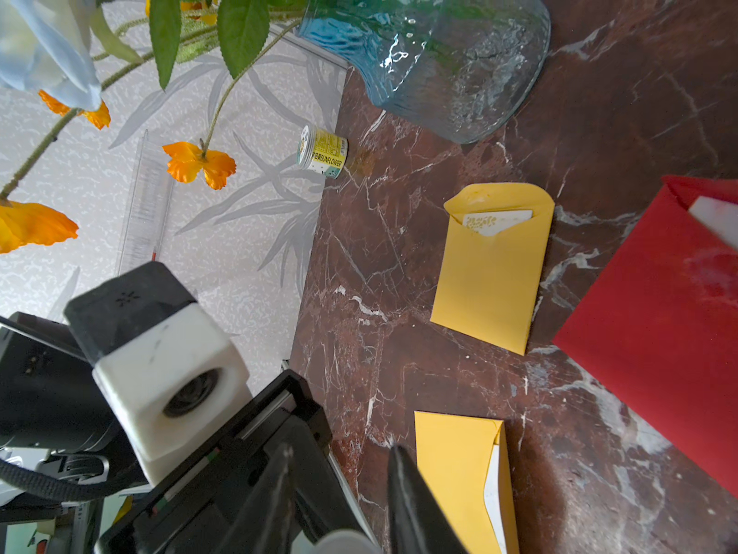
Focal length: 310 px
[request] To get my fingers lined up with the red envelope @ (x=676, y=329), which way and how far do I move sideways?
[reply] Right 17.9 centimetres
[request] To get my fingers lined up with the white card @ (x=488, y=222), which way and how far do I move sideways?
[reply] Right 13.6 centimetres
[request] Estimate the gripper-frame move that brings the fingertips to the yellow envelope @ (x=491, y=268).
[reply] Right 13.5 centimetres, down 2.8 centimetres, forward 19.1 centimetres
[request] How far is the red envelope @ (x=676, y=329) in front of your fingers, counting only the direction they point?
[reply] 7.6 centimetres
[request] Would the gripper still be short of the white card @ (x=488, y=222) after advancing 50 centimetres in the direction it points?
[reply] No
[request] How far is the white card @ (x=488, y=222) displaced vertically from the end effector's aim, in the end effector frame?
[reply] Up 0.3 centimetres
